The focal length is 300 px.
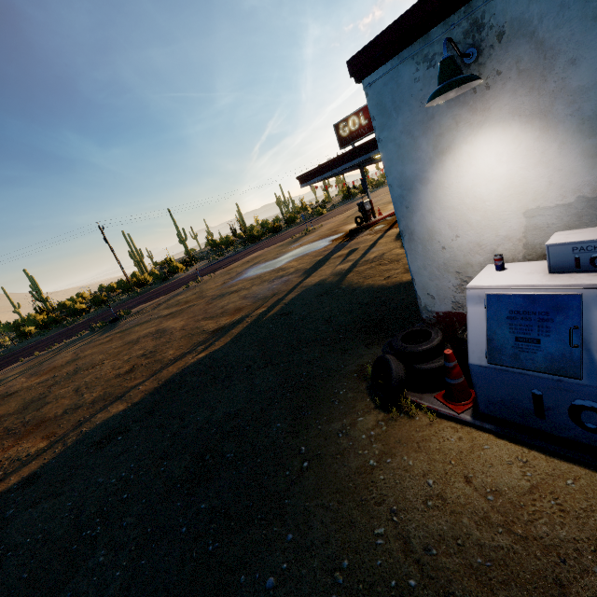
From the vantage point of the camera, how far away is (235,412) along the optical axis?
222 inches

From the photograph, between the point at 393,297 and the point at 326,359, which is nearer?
the point at 326,359

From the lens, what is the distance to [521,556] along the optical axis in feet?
7.63

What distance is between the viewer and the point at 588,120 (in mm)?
2467

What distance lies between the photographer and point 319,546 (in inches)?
117

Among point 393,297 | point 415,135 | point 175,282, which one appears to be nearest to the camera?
point 415,135

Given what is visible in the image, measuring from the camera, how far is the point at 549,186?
2820 mm

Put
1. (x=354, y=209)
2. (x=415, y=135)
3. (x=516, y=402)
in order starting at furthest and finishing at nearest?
(x=354, y=209)
(x=415, y=135)
(x=516, y=402)

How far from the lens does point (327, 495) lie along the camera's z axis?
3420 millimetres

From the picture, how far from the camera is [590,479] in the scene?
2555 millimetres

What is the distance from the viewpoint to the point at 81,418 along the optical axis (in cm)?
814

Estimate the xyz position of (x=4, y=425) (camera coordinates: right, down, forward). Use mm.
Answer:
(-9567, 4139, 9703)

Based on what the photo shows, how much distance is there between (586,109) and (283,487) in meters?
4.90

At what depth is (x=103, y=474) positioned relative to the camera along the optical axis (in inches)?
212

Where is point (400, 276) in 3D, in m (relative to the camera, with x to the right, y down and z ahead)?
(3.15, -0.68, 9.21)

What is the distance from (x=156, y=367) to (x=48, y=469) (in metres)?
3.73

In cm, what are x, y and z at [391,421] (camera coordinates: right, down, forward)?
(124, 164, 400)

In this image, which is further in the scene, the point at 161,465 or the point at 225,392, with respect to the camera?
the point at 225,392

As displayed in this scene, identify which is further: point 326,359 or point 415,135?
point 326,359

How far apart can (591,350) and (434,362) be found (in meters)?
1.64

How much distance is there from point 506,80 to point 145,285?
1428 inches

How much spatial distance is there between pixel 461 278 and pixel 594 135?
70.5 inches

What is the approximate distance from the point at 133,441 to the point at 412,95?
7.47m
